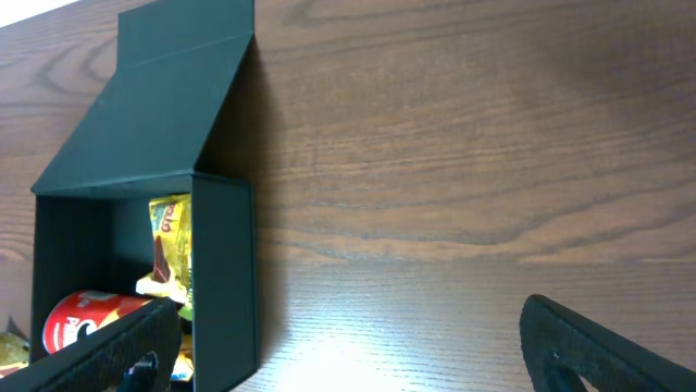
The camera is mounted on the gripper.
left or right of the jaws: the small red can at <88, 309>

Left, judging by the image.

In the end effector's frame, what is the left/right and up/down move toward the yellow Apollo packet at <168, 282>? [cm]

The gripper should go 16.7 cm left and 14.0 cm down.

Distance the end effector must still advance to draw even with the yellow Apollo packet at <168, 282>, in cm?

Roughly 19.2 cm ahead of the tips.

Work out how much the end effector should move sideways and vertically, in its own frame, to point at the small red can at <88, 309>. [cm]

To line the gripper up with the small red can at <88, 309> in its own frame, it should move 24.1 cm left and 16.3 cm down.

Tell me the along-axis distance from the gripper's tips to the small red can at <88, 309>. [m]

It's 0.179 m.

